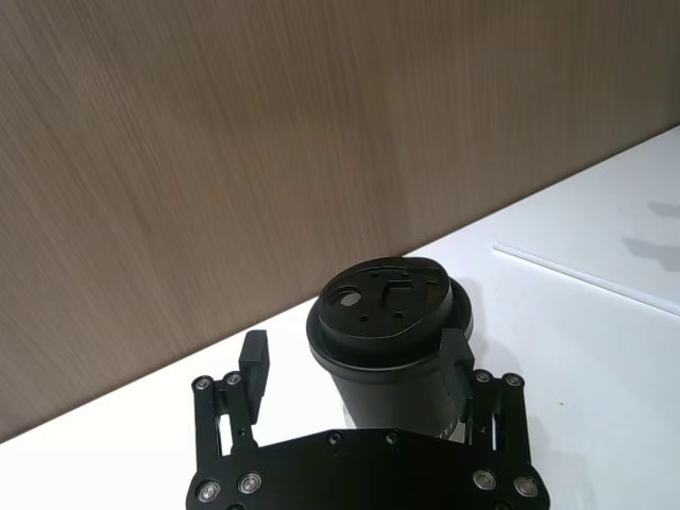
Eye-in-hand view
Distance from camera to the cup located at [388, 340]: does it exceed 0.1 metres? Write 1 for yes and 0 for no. 1
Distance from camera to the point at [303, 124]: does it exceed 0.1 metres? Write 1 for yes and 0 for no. 1
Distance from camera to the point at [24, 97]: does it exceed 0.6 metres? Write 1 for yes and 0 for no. 0
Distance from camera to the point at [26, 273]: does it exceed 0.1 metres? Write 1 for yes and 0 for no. 1
